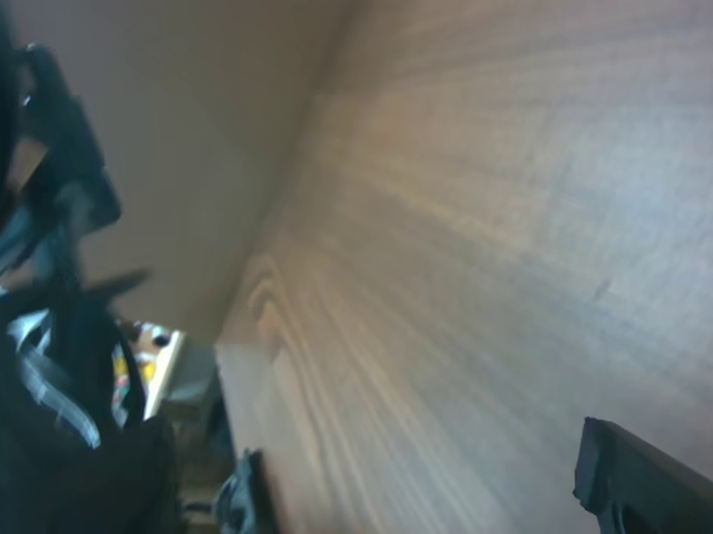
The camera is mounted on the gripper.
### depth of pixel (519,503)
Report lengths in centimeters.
25.5

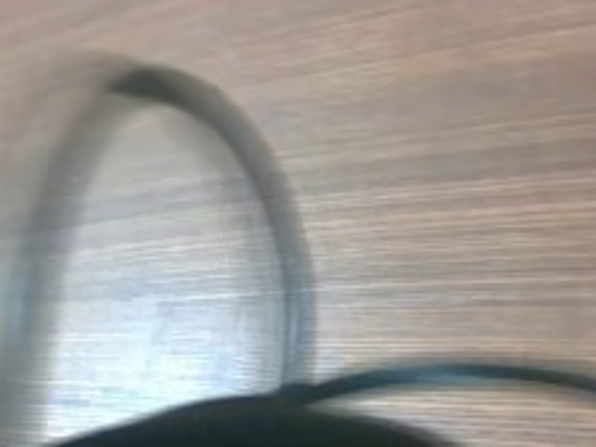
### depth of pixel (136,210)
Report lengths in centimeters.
41.0

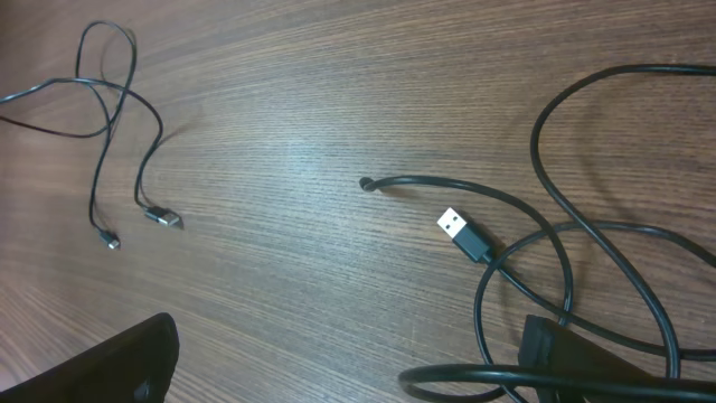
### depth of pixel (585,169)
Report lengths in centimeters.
16.7

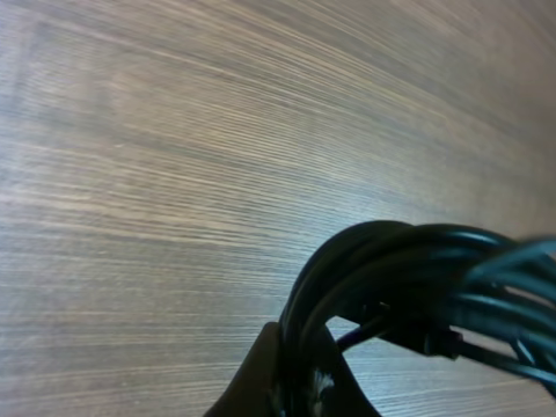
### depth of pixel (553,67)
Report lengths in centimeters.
40.0

